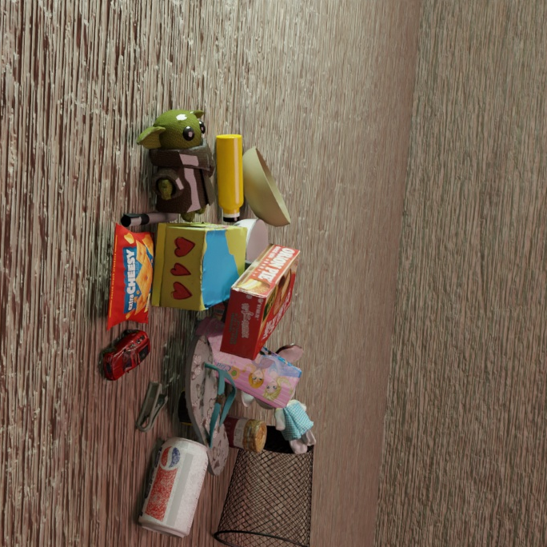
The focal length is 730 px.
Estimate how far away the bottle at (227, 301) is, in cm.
122.2
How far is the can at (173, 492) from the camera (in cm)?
111.1
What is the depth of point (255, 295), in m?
1.174
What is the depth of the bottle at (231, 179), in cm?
123.8
